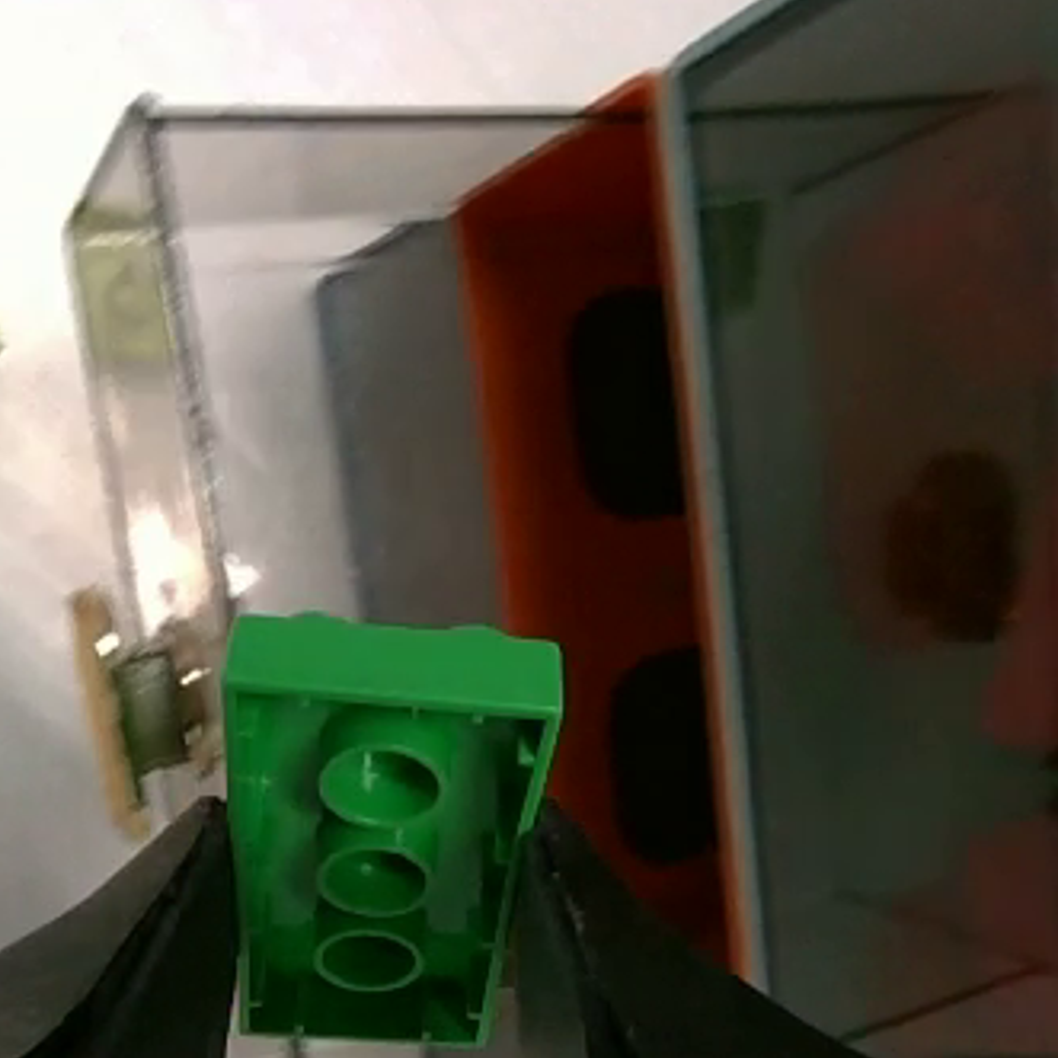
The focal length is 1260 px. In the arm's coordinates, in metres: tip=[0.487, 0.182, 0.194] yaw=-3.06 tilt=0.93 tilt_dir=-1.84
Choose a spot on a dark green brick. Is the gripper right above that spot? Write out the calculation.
Dark green brick: at (381, 829)
Going straight down, the gripper lands at: (379, 825)
Error right in the picture ≈ -0.006 m
Error up in the picture ≈ 0.002 m
Picture right, in the arm's axes = (cos(yaw), sin(yaw)) = (cos(-3.06), sin(-3.06)) = (-0.997, -0.082)
Picture up, in the arm's axes = (-sin(yaw), cos(yaw)) = (0.082, -0.997)
Move = error right · picture right + error up · picture up = -0.006 · (-0.997, -0.082) + 0.002 · (0.082, -0.997) = (0.006, -0.002) m
New position = tip + move = (0.487, 0.182) + (0.006, -0.002) = (0.493, 0.180) m
Length of the move = √(0.006² + (-0.002)²) = 0.006 m
Lined up (within 0.02 m)? 0.006 < 0.02, so yes
